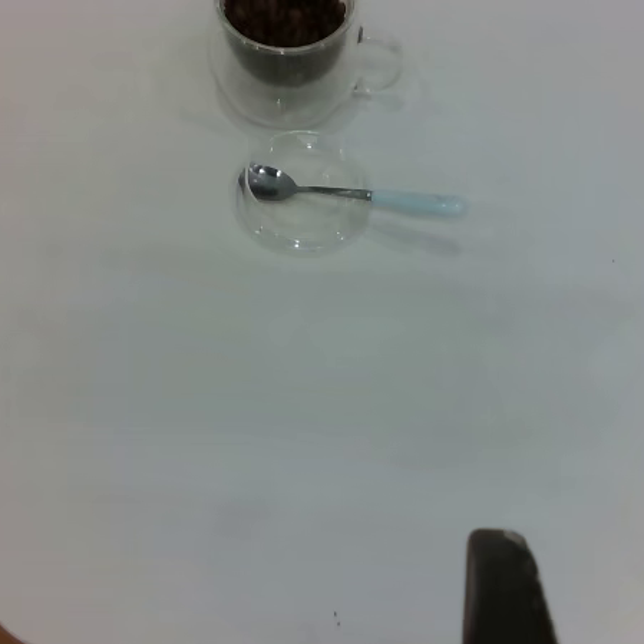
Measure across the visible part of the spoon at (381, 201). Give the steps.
Physical size ≈ 13.8 cm
Edges: (248, 180), (459, 214)
Size in pixels = √((459 - 248)² + (214 - 180)²) = 214 px
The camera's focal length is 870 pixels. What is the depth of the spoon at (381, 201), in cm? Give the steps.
Depth = focal length × physical size / size in pixels = 870 × 13.8 / 214 = 56.1 cm
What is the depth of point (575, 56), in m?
0.629
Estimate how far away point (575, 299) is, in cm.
54.0
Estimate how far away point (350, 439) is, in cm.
49.2
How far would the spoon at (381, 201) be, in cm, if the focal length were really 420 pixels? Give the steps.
Depth = focal length × physical size / size in pixels = 420 × 13.8 / 214 = 27.1 cm
